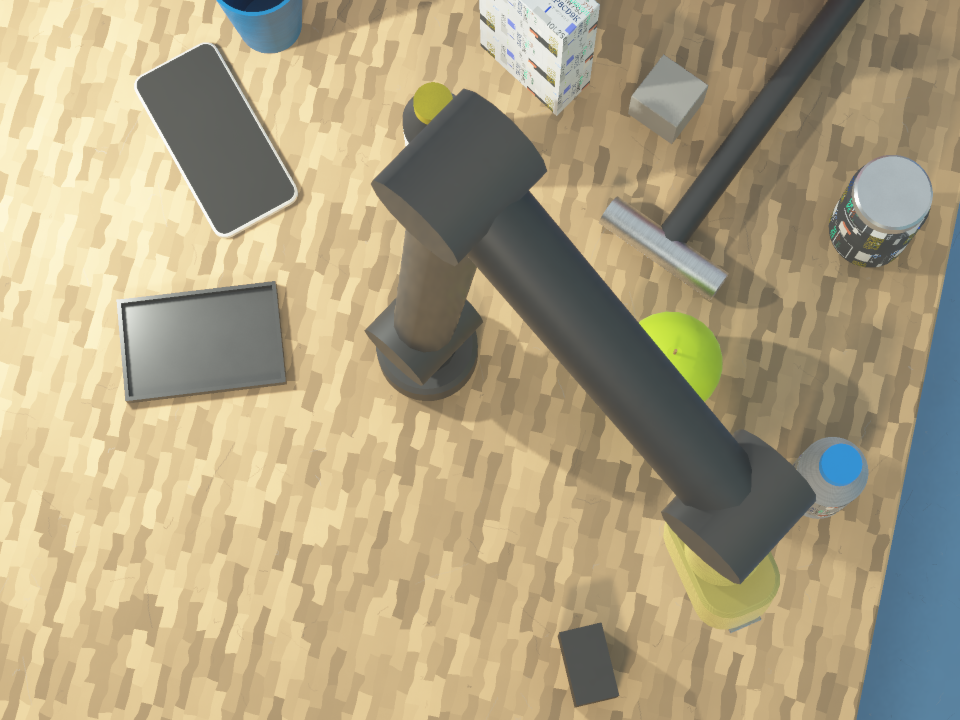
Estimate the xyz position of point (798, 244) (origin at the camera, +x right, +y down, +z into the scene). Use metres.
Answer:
(0.260, -0.094, 1.621)

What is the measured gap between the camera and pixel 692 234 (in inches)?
63.33

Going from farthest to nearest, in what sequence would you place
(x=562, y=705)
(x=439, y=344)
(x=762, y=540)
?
(x=562, y=705) > (x=439, y=344) > (x=762, y=540)

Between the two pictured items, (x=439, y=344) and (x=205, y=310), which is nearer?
(x=439, y=344)

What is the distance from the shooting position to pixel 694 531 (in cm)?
112.8

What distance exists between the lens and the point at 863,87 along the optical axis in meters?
1.648

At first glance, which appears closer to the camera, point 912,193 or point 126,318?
point 912,193

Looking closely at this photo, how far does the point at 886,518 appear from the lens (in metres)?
1.574

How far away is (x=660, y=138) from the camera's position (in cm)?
164.0

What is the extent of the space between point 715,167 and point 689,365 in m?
0.182

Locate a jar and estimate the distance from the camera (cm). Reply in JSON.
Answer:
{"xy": [880, 211], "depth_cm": 151.0}

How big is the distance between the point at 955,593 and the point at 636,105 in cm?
81.3

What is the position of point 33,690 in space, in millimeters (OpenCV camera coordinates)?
(-349, 258, 1553)

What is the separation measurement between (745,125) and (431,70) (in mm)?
264

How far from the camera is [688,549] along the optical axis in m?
1.263

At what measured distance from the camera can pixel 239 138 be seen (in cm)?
163.5

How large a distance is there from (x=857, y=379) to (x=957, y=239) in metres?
0.701

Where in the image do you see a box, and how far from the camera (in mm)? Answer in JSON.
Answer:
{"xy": [543, 44], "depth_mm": 1520}

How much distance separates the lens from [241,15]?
154.8 cm
